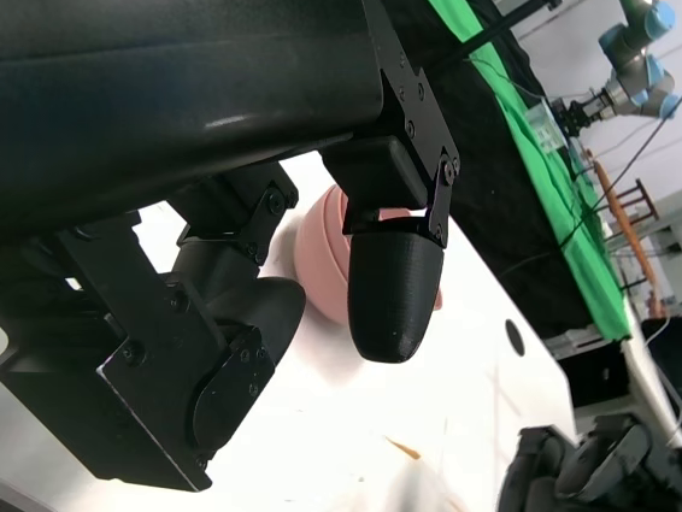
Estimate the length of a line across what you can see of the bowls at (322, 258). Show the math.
True size ≈ 8.1 cm
Endpoints: (322, 195), (322, 312)
Size in the image = 312 − 195 = 117 px
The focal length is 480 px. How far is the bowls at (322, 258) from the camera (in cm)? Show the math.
Depth = focal length × true size ÷ size in the image = 480 × 8.1 ÷ 117 = 33.2 cm
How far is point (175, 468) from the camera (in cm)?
8.2
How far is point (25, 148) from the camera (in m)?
0.050
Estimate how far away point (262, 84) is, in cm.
6.9
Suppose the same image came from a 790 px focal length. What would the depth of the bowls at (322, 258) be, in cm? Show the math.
Depth = focal length × true size ÷ size in the image = 790 × 8.1 ÷ 117 = 54.7 cm
